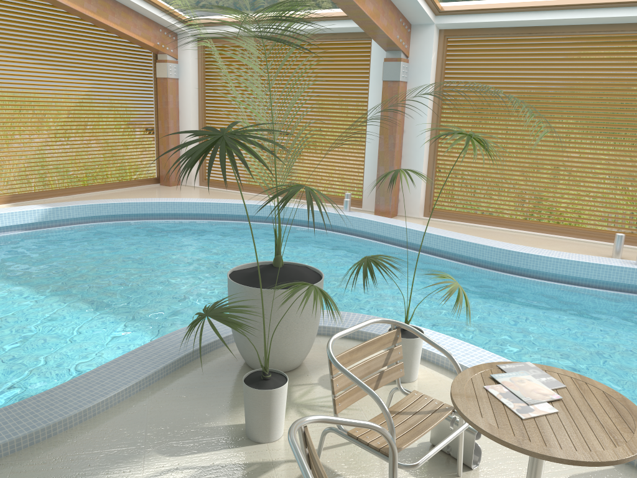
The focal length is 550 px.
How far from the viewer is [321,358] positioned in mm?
3989

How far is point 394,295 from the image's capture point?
6163mm

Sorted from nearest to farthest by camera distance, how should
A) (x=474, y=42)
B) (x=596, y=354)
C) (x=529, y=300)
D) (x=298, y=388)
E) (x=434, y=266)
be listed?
(x=298, y=388) → (x=596, y=354) → (x=529, y=300) → (x=434, y=266) → (x=474, y=42)

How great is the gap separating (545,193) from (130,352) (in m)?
14.6

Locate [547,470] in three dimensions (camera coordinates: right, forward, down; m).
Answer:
(1.18, 2.84, 1.19)

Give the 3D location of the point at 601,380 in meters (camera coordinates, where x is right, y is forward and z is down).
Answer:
(2.25, 4.38, 1.12)

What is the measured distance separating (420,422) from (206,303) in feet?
11.6

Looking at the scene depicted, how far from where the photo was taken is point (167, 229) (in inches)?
350

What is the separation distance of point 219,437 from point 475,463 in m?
1.36

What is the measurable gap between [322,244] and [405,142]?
231cm

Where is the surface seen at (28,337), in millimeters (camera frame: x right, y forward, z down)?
(-2498, 4759, 845)

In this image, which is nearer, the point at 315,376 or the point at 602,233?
the point at 315,376

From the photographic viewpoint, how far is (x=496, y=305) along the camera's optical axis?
5.99 meters

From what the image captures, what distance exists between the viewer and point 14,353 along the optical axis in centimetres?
445

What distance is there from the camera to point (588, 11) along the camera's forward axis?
7.42 m

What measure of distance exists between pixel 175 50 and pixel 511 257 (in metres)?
7.82

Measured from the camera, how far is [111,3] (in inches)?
381

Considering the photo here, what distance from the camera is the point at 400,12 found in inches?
324

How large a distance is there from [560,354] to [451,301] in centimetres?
143

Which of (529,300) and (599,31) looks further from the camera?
(599,31)

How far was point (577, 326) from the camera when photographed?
18.0 ft

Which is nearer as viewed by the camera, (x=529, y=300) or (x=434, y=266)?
(x=529, y=300)

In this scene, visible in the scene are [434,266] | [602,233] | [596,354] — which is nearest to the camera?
[596,354]
